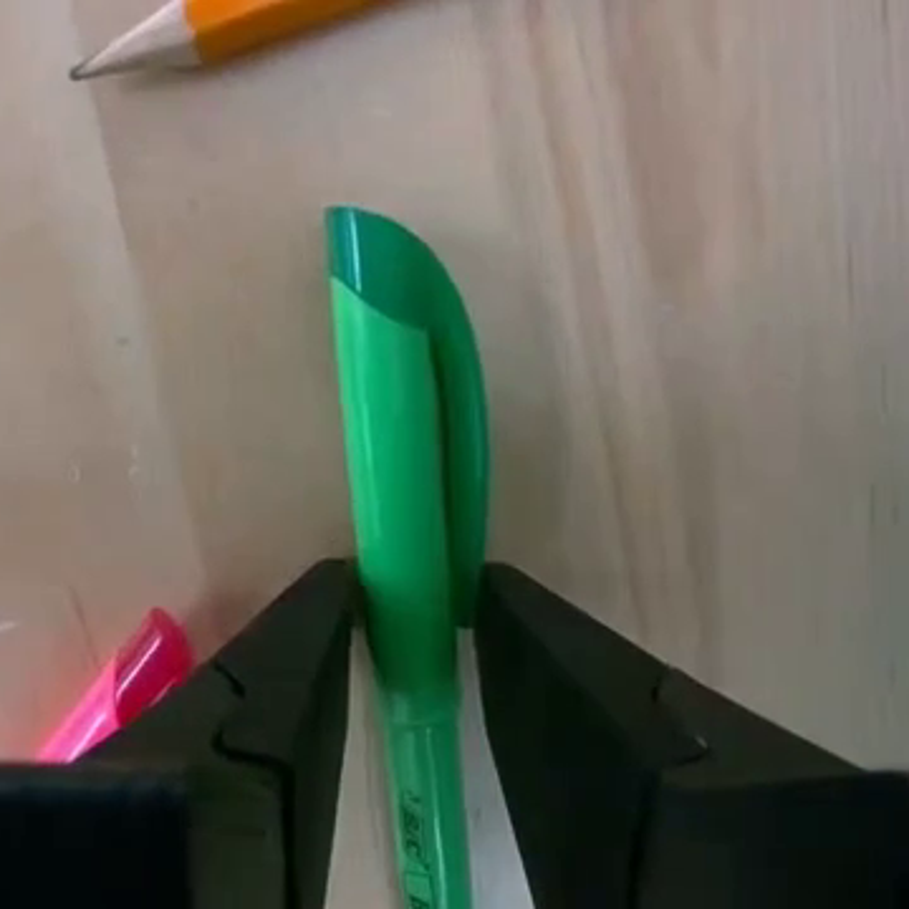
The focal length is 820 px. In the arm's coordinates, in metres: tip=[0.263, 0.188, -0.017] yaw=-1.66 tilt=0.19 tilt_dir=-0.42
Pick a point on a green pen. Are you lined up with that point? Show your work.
Green pen: pixel (405, 433)
Where the gripper would land: (424, 604)
Error right in the image: about -0.004 m
Error up in the image: about 0.025 m
Image right, in the arm's axes = (cos(yaw), sin(yaw)) = (cos(-1.66), sin(-1.66)) = (-0.089, -0.996)
Image up, in the arm's axes = (-sin(yaw), cos(yaw)) = (0.996, -0.089)
Move = error right * image right + error up * image up = -0.004 * (-0.089, -0.996) + 0.025 * (0.996, -0.089) = (0.025, 0.002) m
Goal = tip + move = (0.263, 0.188) + (0.025, 0.002) = (0.288, 0.190) m
Length of the move = sqrt(0.025^2 + 0.002^2) = 0.025 m
Lined up (within 0.02 m)? 0.025 >= 0.02, so no
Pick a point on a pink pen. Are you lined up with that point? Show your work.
Pink pen: pixel (114, 695)
Where the gripper would land: (424, 604)
Error right in the image: about -0.038 m
Error up in the image: about -0.007 m
Image right, in the arm's axes = (cos(yaw), sin(yaw)) = (cos(-1.66), sin(-1.66)) = (-0.089, -0.996)
Image up, in the arm's axes = (-sin(yaw), cos(yaw)) = (0.996, -0.089)
Move = error right * image right + error up * image up = -0.038 * (-0.089, -0.996) + (-0.007) * (0.996, -0.089) = (-0.004, 0.038) m
Goal = tip + move = (0.263, 0.188) + (-0.004, 0.038) = (0.259, 0.226) m
Length of the move = sqrt((-0.004)^2 + 0.038^2) = 0.038 m
Lined up (within 0.02 m)? 0.038 >= 0.02, so no
